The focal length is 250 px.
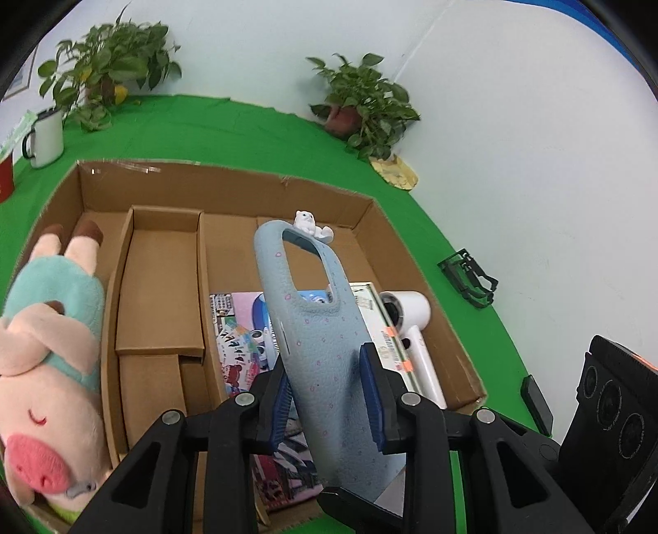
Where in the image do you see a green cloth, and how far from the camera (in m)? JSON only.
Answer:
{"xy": [206, 123], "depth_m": 0.499}

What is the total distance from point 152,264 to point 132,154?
344 millimetres

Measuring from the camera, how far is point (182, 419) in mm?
65

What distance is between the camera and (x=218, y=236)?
0.29 meters

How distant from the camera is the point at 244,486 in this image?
4.4 centimetres

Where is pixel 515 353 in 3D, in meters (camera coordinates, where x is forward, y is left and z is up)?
(0.482, -0.457, -0.169)

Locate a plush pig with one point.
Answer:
[45,378]

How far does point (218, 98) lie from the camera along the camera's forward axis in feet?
2.22

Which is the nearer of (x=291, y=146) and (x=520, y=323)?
(x=520, y=323)

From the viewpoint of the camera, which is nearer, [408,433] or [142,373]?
[408,433]

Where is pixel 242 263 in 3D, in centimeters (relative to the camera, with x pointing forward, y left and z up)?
(28.2, 10.0, 2.4)

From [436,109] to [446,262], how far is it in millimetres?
580

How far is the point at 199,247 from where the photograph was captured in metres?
0.20

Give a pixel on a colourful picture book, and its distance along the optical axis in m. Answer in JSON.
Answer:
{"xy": [243, 349], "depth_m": 0.187}

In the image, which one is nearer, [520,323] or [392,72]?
[520,323]

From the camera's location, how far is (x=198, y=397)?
16.6cm

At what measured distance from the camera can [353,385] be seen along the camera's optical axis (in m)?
0.12

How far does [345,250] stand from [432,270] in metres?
0.23

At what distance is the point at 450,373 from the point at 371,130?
0.80 meters

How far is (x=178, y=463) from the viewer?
0.05 metres

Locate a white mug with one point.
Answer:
(45, 136)

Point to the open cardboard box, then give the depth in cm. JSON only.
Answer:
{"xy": [230, 193], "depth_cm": 29.6}
